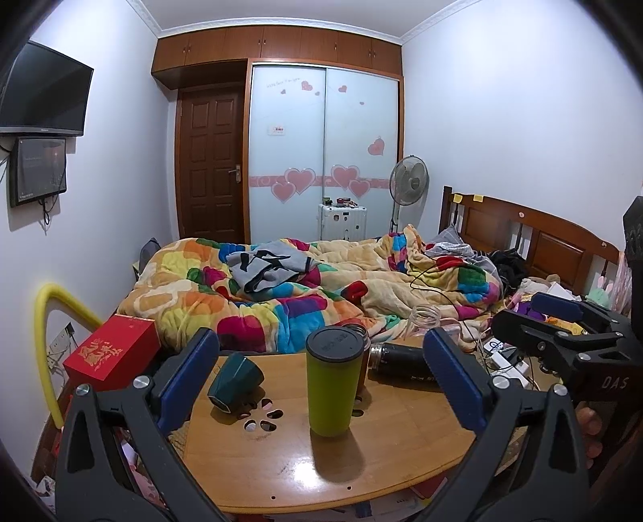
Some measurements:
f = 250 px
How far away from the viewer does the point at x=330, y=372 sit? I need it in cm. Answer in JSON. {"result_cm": 24}
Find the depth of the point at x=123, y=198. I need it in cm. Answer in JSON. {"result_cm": 146}
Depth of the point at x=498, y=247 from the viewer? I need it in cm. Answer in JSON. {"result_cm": 125}
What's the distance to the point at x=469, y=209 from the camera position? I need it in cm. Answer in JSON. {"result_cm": 148}
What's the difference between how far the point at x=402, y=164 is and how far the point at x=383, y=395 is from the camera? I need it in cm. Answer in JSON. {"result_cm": 144}
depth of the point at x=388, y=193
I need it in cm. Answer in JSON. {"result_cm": 244}
